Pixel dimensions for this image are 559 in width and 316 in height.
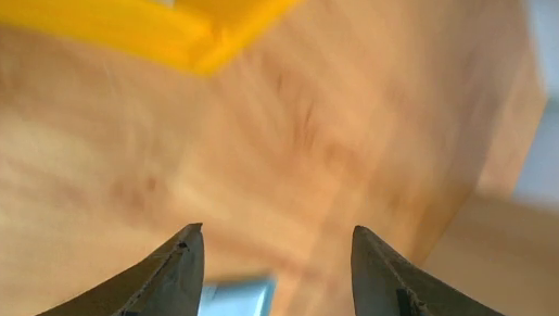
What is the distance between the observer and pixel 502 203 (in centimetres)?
60.9

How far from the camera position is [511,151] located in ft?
2.448

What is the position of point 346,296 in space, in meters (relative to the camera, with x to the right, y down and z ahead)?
(0.063, 0.131, 0.435)

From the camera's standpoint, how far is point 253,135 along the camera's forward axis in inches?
11.70

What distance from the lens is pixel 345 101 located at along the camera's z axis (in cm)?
36.7

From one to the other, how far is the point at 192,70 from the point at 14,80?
7.2cm

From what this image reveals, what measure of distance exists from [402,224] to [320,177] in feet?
0.560

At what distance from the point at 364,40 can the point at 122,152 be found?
0.714ft

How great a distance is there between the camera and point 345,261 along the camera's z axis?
0.420 m

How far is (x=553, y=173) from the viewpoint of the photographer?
33.04 inches

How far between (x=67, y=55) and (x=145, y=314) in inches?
6.12

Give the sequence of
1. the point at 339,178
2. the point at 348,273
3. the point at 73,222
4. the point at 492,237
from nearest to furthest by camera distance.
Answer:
the point at 73,222 < the point at 339,178 < the point at 348,273 < the point at 492,237

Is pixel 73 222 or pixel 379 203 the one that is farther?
pixel 379 203

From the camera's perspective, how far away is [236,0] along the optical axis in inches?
8.03

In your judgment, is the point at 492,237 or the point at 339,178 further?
the point at 492,237

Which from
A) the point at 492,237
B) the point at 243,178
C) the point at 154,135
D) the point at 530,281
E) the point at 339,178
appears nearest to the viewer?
the point at 154,135

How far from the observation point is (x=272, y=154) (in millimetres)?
316

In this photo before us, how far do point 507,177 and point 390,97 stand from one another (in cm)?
44.6

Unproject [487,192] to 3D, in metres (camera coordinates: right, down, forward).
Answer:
(0.282, 0.047, 0.630)

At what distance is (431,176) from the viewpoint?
1.722 feet

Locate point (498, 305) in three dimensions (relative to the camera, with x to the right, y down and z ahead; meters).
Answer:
(0.237, 0.160, 0.497)

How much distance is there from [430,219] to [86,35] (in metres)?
0.467

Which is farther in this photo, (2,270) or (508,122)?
(508,122)
